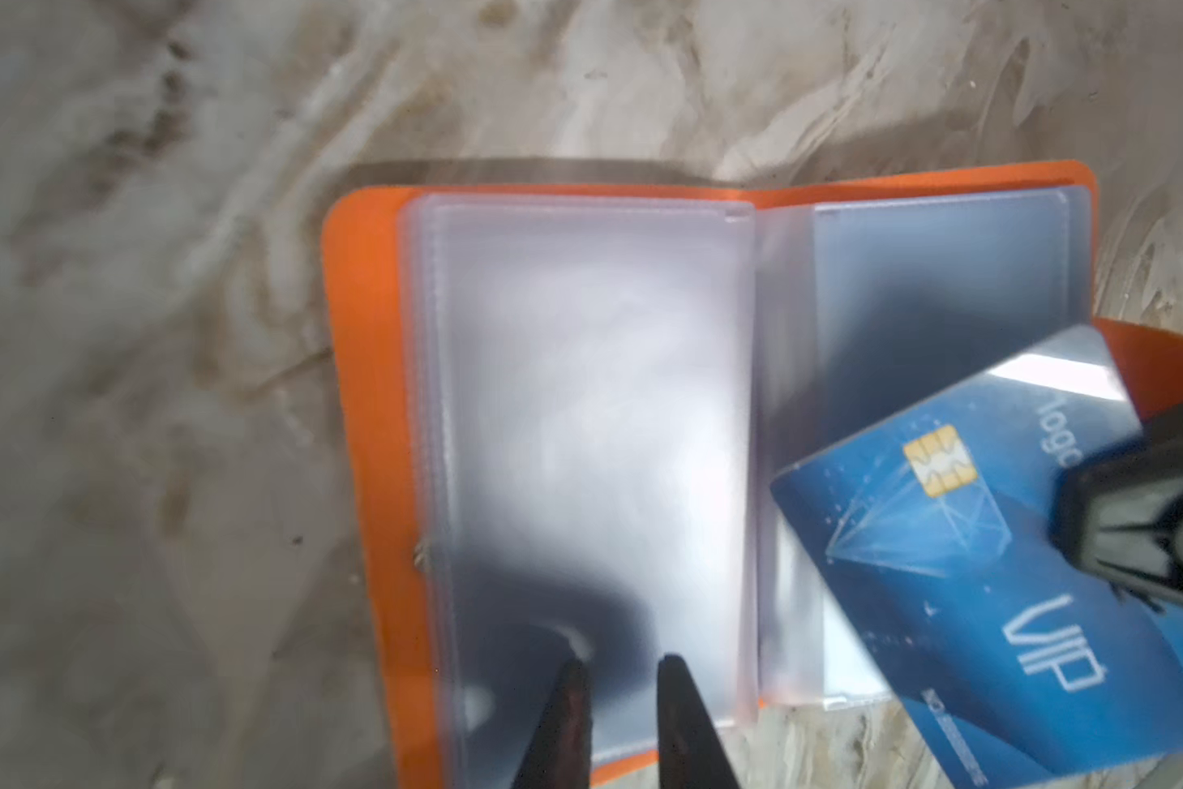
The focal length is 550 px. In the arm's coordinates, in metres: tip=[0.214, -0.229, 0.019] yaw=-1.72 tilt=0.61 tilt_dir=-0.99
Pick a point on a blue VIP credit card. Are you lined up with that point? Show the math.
Blue VIP credit card: pixel (1047, 680)
Going straight down, the gripper lands at: (610, 689)
Offset right in the image ≈ 0.071 m
Offset up in the image ≈ 0.000 m
Image right, in the arm's axes = (cos(yaw), sin(yaw)) = (cos(-1.72), sin(-1.72)) = (-0.149, -0.989)
Image up, in the arm's axes = (-sin(yaw), cos(yaw)) = (0.989, -0.149)
Move = offset right × image right + offset up × image up = 0.071 × (-0.149, -0.989) + 0.000 × (0.989, -0.149) = (-0.011, -0.070) m
Goal = tip + move = (0.214, -0.229) + (-0.011, -0.070) = (0.203, -0.299) m
Length of the move = √((-0.011)² + (-0.070)²) = 0.071 m
Lined up (within 0.02 m)? 0.071 ≥ 0.02, so no
